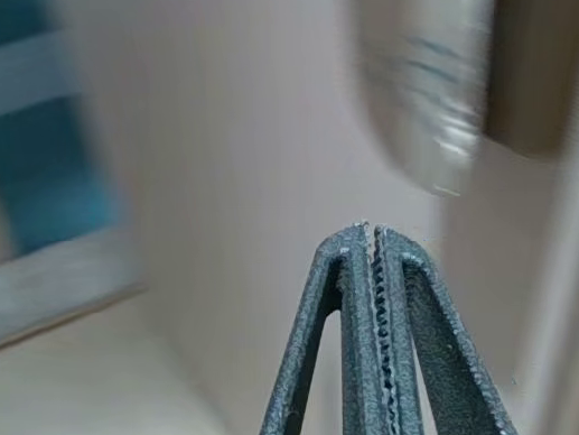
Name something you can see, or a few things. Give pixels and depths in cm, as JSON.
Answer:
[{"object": "sign", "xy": [426, 51], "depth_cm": 26.0}]

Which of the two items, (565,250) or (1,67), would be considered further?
(1,67)

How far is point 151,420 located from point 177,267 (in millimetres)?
344

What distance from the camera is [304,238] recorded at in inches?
22.79

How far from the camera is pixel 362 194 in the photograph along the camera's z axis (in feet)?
1.530

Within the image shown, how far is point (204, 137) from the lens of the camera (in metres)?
0.701

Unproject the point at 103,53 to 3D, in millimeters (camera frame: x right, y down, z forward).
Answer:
(-227, -199, 914)

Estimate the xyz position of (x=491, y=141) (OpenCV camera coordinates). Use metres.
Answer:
(0.093, -0.034, 0.338)

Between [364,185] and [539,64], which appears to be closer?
[539,64]

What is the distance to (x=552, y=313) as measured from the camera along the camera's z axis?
343 millimetres

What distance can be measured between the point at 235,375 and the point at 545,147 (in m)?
0.753

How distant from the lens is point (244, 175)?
0.642 meters

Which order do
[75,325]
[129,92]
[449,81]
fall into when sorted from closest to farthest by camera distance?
1. [449,81]
2. [129,92]
3. [75,325]

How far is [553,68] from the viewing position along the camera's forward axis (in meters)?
0.275

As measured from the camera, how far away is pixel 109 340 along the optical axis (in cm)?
137.5

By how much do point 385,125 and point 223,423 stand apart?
3.193 feet

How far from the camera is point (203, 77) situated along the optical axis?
63.8 cm

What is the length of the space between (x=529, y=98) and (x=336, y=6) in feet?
0.520
